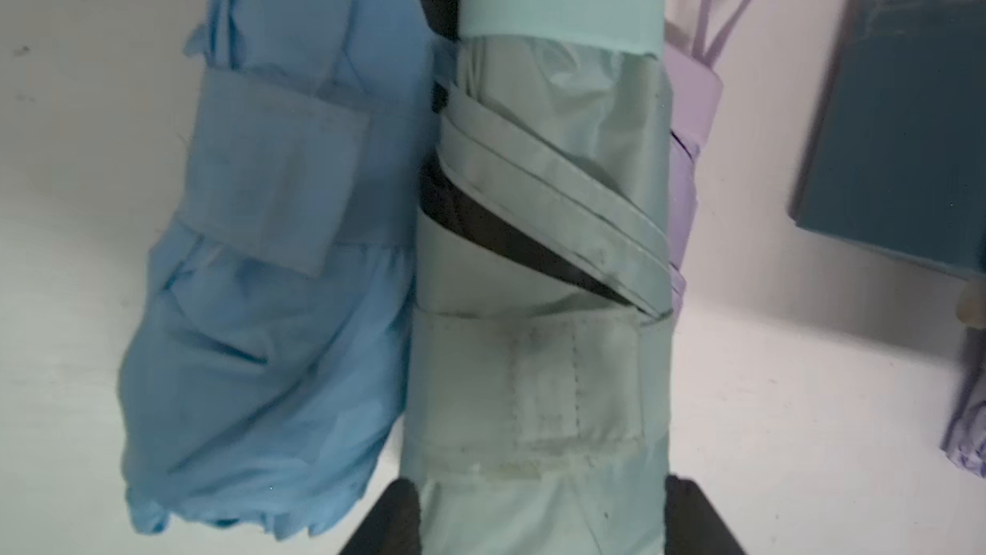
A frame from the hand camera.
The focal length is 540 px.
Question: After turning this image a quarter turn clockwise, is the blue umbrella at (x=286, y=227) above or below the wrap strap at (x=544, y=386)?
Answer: above

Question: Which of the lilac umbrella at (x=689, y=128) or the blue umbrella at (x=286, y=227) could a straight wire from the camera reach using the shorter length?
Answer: the blue umbrella

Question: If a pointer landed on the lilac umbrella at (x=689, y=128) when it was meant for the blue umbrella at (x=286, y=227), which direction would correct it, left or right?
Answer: left

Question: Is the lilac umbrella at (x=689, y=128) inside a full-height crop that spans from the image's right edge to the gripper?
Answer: yes

